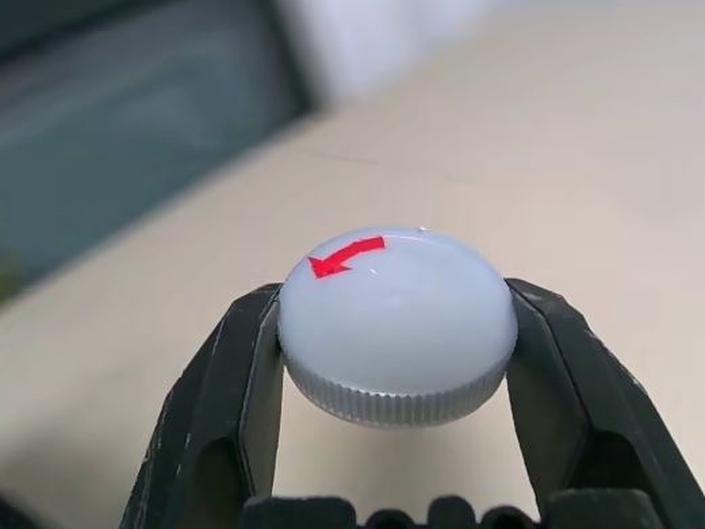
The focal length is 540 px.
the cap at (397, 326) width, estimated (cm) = 4.9
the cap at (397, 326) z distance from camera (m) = 0.105
